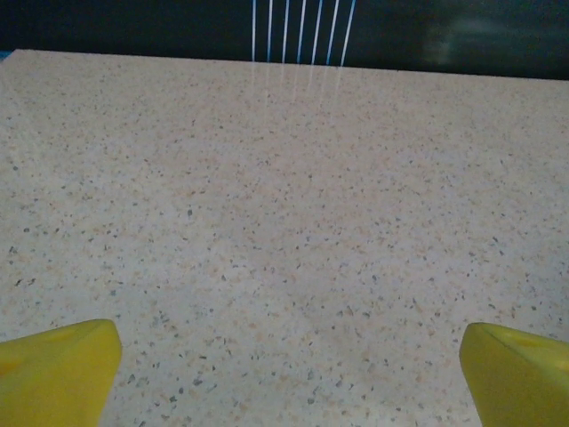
Query: Does the point at 264,287 appear closer to the camera than the point at 285,54 in this picture?
Result: yes
Query: depth check: the point at 80,215 beyond the point at 355,15?
Result: no
Query: Please determine how far apart the point at 264,287 and the point at 285,54 are. Answer in centimetres.
Result: 32.4 cm
Query: If I drew a straight line from the point at 355,15 to the point at 52,388, how long would it be in centimetres?
Result: 43.8 cm
Query: How far off is the point at 456,191 from whoever took this picture in centimetres?
Result: 27.2 cm
Query: Which is the more distant of the point at 52,388 and the point at 198,83?
Result: the point at 198,83
Query: What's the straight distance from the point at 198,83 over to the point at 456,191 in centimetres?
Result: 27.1 cm
